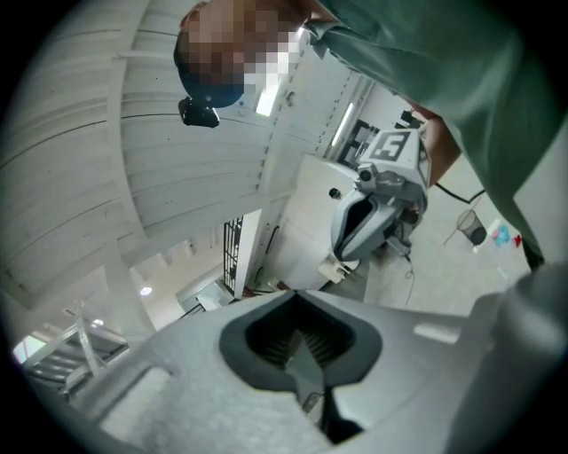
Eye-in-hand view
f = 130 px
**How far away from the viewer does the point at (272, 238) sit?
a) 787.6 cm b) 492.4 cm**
b

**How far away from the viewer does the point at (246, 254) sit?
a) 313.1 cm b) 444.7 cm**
b

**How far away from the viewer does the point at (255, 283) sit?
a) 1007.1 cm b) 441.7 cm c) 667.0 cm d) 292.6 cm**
c

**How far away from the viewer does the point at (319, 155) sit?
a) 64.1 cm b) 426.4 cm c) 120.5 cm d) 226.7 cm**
b

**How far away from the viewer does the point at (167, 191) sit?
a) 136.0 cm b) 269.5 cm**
a

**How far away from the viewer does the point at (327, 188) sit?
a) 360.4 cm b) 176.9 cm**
a

